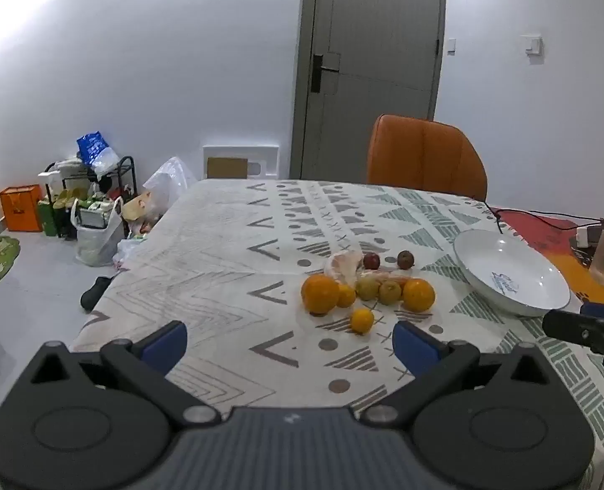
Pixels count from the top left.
**Question:** Which of the two, the point at (189, 176) or the point at (250, 215), is further from the camera?
**Answer:** The point at (189, 176) is farther.

**Question:** Find the distance between the point at (284, 144) and the point at (159, 318). In feet, please.
**Answer:** Estimated: 5.5 ft.

**Question:** For this photo, is the point at (332, 357) or the point at (342, 37) closer to the camera?
**Answer:** The point at (332, 357).

**Question:** How much extra depth does the point at (132, 48) have over the point at (159, 318), in feet?
**Answer:** About 3.6 ft further away.

**Question:** From where this photo was taken, how far away is the point at (284, 144), in feet?
**Answer:** Close to 5.9 ft.

